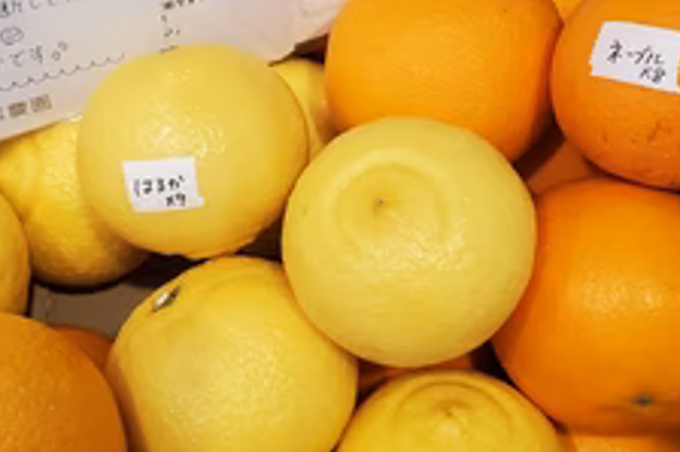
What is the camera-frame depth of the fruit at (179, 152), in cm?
29.7
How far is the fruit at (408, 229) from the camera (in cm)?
28.9
